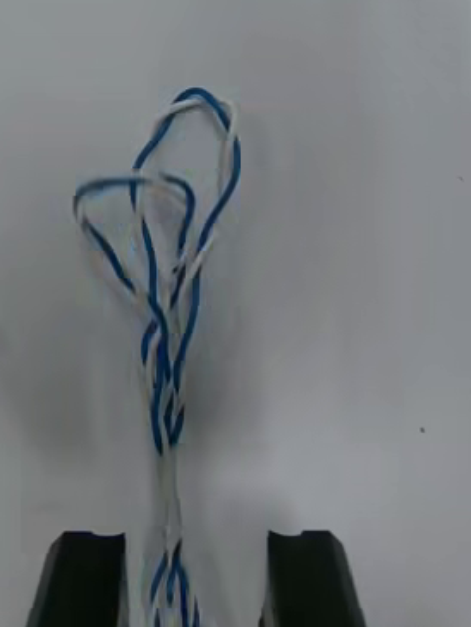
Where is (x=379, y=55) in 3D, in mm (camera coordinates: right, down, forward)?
(22, -40, 102)

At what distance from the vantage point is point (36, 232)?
0.359ft

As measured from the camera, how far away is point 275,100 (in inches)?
4.09

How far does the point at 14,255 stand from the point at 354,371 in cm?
6.1

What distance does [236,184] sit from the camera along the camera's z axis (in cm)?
10.8

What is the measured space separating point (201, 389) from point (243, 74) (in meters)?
0.054

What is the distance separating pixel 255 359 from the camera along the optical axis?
4.69 inches

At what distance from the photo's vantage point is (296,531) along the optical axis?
0.131m

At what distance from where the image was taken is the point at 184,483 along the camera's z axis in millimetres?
127

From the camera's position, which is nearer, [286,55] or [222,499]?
[286,55]

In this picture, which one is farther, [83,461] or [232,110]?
[83,461]

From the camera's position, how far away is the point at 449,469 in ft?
0.419

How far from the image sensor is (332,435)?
0.125 meters

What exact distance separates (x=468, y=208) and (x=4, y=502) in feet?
0.316

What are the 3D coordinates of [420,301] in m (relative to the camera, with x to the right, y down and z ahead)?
(0.031, -0.002, 0.117)

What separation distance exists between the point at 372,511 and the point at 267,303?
0.044 metres

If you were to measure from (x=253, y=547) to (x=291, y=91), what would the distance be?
0.083 m

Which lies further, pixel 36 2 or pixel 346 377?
pixel 346 377

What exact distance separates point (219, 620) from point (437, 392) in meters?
0.061

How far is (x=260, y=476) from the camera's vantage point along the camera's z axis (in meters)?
0.127

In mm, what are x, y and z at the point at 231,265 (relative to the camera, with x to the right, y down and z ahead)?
(-1, -8, 113)
